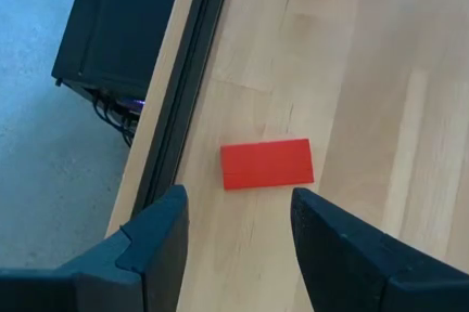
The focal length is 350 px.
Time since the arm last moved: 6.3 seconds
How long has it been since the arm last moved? It has been 6.3 seconds since the arm last moved.
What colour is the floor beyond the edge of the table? Bluish grey
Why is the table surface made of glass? It isn't glass; it looks like wood.
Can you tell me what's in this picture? A red rectangular block lies on a pale wooden surface between two dark gripper fingers, with a black box and some cables off to the upper left.
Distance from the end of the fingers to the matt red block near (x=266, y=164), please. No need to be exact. 13 centimetres
